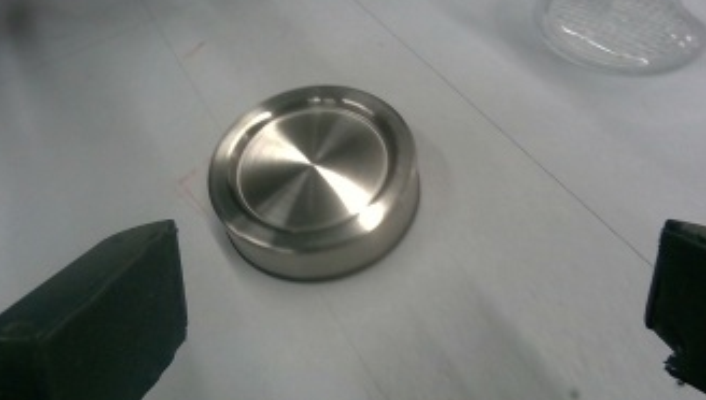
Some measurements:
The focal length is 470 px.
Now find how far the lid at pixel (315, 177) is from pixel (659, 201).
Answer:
roughly 11.7 centimeters
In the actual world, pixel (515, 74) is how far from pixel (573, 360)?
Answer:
roughly 12.0 centimeters
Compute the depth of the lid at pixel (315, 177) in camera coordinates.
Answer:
roughly 15.6 centimeters
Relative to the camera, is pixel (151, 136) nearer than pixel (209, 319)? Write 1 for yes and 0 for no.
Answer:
0
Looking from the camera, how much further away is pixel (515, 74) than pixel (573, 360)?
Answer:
roughly 6.7 centimeters
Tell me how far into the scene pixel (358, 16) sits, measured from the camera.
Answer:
roughly 23.2 centimeters
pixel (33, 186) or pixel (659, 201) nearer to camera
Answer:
pixel (659, 201)
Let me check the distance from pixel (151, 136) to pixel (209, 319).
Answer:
roughly 9.1 centimeters
